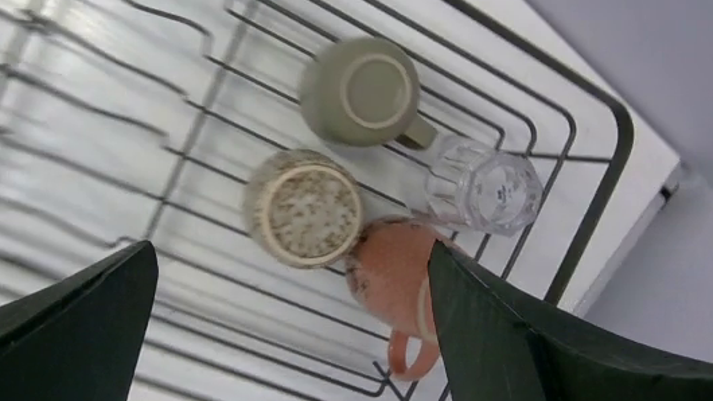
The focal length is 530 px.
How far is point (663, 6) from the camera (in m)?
0.30
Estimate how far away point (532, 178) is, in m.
0.30
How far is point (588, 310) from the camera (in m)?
0.45
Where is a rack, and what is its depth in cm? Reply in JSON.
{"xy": [93, 43], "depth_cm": 32.2}
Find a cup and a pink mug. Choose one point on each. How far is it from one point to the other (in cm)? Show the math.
Cup: pixel (359, 88), depth: about 28.6 cm
Pink mug: pixel (386, 263), depth: about 30.3 cm
Difference across the image: about 9.8 cm
Depth difference = 30.3 - 28.6 = 1.7 cm
Straight-line distance = sqrt(difference across the image^2 + depth difference^2) = sqrt(9.8^2 + 1.7^2) = 9.9 cm
